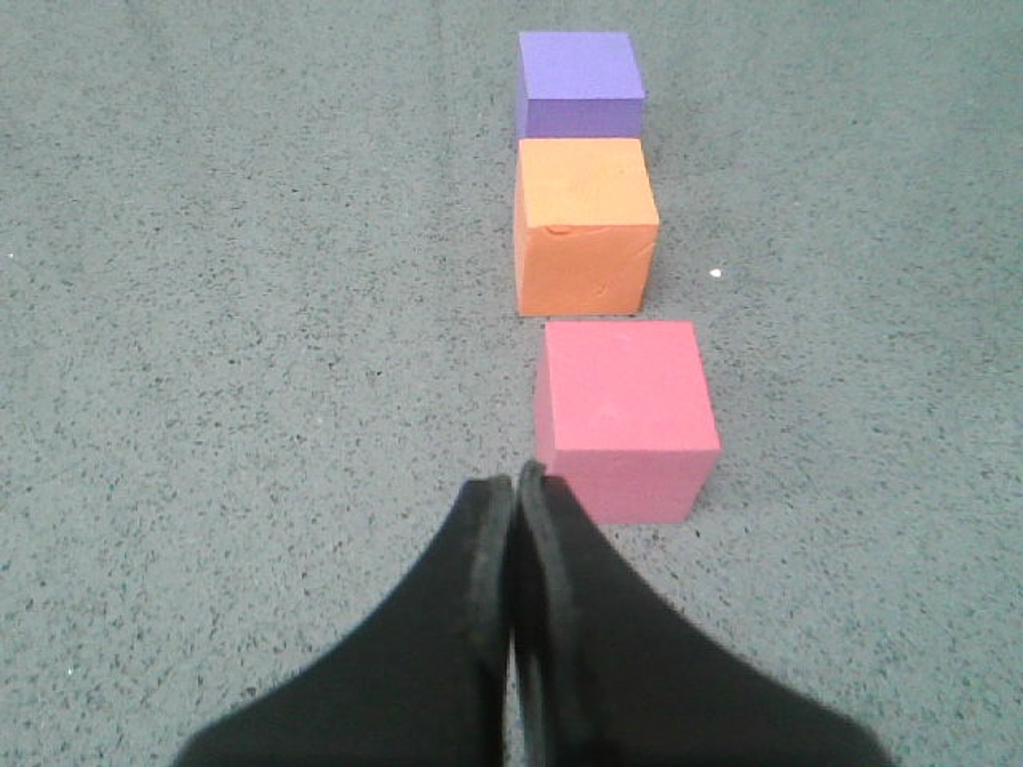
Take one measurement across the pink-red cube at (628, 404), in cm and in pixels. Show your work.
Real size ≈ 8.0 cm
Edges: (628, 321), (628, 521)
Apparent size = 521 − 321 = 200 px
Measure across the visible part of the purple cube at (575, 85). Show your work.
Real size ≈ 6.4 cm
Edges: (518, 85), (641, 85)
Apparent size = 641 − 518 = 123 px
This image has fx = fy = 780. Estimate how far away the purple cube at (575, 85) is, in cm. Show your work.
Distance from the camera = focal length × real size ÷ apparent size = 780 × 6.4 ÷ 123 = 40.6 cm
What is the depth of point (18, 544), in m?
0.303
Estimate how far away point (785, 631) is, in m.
0.296
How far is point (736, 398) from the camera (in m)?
0.361
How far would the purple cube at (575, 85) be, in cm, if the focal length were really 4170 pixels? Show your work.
Distance from the camera = focal length × real size ÷ apparent size = 4170 × 6.4 ÷ 123 = 217.0 cm
